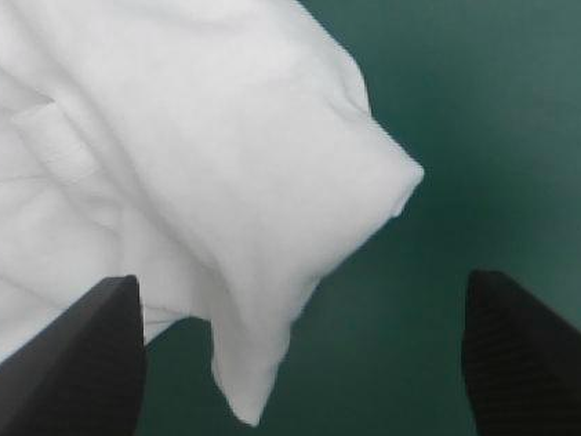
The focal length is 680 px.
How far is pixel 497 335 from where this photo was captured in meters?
0.106

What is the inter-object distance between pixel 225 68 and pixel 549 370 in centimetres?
9.9

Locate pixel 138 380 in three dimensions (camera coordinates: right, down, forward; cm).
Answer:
(-2.6, 2.8, 12.1)

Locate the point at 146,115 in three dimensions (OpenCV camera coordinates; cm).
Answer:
(-3.3, -2.4, 15.5)

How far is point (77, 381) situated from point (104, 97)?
0.271 feet

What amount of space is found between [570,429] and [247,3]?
12.0cm

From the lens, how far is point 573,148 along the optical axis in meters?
0.176

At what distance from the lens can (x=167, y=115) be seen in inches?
6.09

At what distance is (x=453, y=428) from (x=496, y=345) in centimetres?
9.7

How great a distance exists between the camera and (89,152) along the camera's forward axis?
170mm

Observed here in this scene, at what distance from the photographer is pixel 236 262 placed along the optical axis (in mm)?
155

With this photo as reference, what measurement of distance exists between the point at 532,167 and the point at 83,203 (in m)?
0.117

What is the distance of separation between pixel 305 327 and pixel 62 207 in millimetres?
75

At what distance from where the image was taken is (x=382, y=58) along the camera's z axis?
179 mm

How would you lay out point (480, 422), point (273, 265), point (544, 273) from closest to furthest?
1. point (480, 422)
2. point (273, 265)
3. point (544, 273)

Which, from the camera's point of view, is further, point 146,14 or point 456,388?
point 456,388

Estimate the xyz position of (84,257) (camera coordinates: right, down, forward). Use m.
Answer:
(-0.055, 0.010, 0.185)

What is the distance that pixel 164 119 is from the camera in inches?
6.09

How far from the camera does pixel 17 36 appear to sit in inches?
7.20

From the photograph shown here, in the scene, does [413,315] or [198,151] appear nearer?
[198,151]

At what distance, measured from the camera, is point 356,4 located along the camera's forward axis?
0.584ft

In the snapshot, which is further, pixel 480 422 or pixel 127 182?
pixel 127 182

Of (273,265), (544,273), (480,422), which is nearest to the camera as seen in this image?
(480,422)
